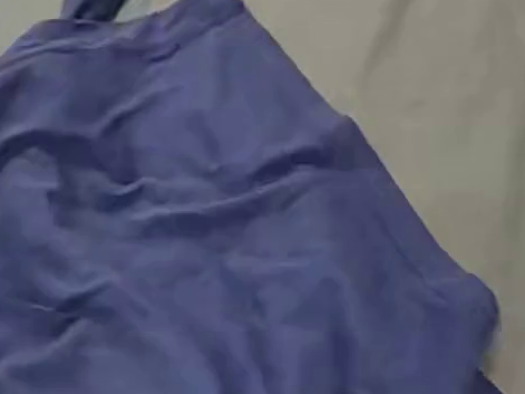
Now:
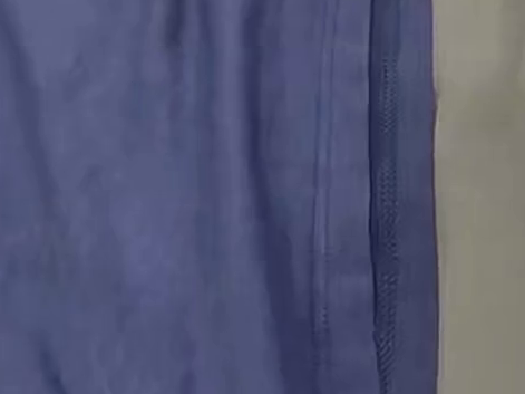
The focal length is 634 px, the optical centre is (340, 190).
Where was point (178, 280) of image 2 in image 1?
[246, 386]
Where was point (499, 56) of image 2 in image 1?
[503, 216]
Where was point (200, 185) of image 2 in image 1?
[263, 311]
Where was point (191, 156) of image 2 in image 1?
[255, 287]
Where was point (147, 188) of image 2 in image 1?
[219, 310]
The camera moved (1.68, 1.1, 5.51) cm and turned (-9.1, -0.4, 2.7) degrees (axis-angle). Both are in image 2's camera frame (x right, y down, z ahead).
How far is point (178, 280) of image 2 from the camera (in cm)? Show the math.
Same point in image 1: (246, 386)
Lens distortion: too large to triangulate
Estimated depth ≈ 18.2 cm
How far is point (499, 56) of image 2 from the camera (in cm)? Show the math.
Same point in image 1: (503, 216)
Lens distortion: too large to triangulate
Estimated depth ≈ 20.6 cm
